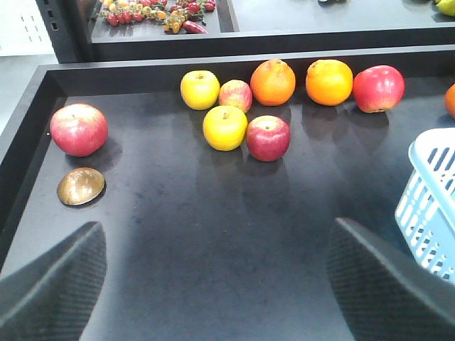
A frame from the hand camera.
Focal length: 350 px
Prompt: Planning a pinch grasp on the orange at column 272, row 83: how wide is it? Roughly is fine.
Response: Approx. 9 centimetres.

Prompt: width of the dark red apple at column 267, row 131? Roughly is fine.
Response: Approx. 7 centimetres.

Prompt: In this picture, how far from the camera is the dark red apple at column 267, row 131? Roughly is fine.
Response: Approx. 59 centimetres.

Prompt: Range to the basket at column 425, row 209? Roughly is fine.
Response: Approx. 44 centimetres.

